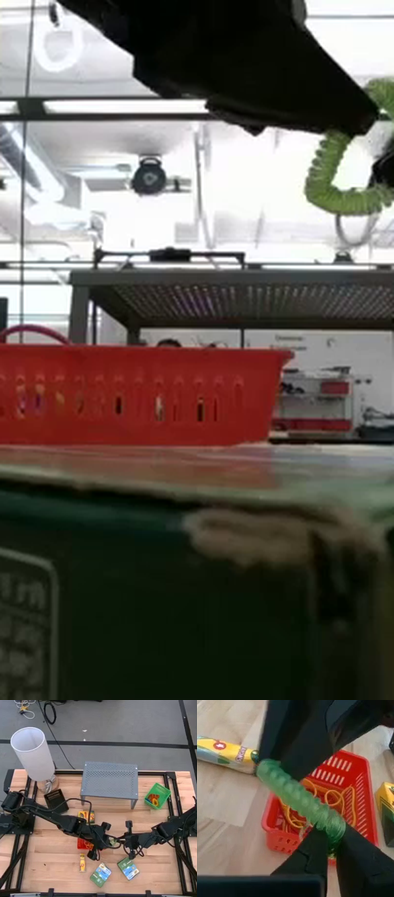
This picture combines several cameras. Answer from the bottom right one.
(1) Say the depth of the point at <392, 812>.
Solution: About 296 mm from the camera.
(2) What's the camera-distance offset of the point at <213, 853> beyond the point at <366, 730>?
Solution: That's about 98 mm.
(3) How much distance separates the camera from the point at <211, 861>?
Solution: Roughly 223 mm.
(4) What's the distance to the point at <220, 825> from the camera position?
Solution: Depth: 249 mm.
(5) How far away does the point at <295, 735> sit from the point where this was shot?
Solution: Maybe 120 mm.
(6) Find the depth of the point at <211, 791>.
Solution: 272 mm from the camera.
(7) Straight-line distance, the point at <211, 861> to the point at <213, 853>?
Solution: The distance is about 8 mm.
